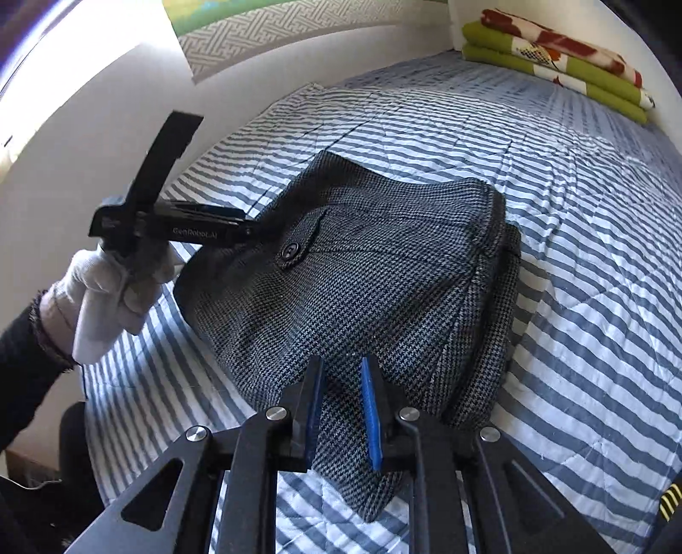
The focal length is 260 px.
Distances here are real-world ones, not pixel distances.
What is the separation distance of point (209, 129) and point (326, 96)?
321 millimetres

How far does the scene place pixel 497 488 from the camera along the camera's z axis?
39 mm

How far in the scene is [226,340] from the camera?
163 mm

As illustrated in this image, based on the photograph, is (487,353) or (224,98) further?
(224,98)

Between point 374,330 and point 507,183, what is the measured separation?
0.749 ft

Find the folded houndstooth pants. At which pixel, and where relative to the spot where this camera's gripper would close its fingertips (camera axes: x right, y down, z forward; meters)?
(384,281), offset (0.022, -0.041, 0.007)

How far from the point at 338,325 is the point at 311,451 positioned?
0.075 metres

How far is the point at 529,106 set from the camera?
338 millimetres

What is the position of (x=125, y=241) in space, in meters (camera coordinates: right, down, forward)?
(-0.162, -0.037, 0.146)

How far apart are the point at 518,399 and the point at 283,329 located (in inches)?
5.94

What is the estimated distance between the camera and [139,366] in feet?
0.727

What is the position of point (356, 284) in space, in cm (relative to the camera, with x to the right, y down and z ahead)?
(0.8, -0.4, 14.2)

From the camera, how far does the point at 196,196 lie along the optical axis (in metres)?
0.394

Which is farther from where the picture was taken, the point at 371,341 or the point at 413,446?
the point at 371,341

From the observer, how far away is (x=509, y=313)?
13.0cm

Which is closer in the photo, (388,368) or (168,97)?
(388,368)

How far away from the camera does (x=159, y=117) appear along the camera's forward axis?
419 millimetres

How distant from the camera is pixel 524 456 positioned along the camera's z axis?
0.047 m
